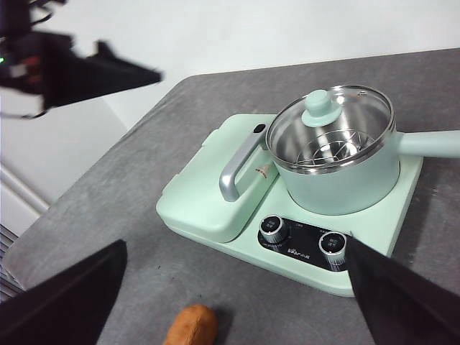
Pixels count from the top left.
**If I wanted my jaws lined up with the lid at (333, 129), how far would I slide sideways in centimetres? Round it.**
Right 13 centimetres.

